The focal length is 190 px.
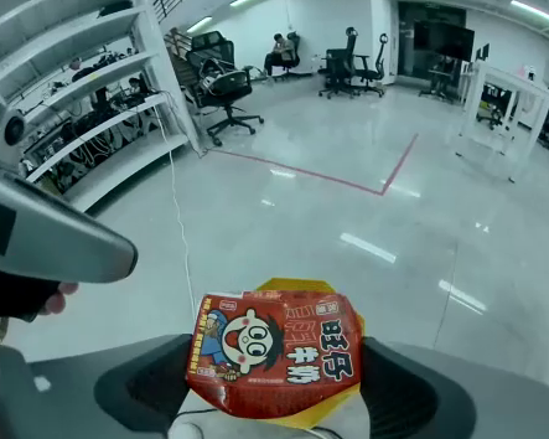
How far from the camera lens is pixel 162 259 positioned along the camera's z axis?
2.646 ft

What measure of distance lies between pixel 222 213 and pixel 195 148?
3.948ft

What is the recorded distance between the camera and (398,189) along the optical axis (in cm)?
91.8

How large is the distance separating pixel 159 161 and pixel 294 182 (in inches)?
65.35

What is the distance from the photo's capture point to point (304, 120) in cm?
204.8

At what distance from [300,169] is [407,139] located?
1092 mm

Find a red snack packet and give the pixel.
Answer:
[278,354]

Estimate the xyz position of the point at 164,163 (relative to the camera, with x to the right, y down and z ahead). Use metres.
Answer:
(-1.142, -0.620, 1.827)

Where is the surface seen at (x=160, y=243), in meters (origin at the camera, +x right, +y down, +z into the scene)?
(-0.599, 0.110, 0.899)

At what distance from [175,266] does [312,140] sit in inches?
54.63

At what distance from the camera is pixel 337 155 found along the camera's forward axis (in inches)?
50.63

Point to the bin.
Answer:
[306,411]

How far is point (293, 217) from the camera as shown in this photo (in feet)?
2.835

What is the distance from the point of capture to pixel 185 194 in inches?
48.27

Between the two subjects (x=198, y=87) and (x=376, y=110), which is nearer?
(x=198, y=87)

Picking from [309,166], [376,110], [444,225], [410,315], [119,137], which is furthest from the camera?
[376,110]

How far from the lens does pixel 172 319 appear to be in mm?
573

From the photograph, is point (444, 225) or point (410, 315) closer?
point (410, 315)

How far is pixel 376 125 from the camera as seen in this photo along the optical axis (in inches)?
68.23
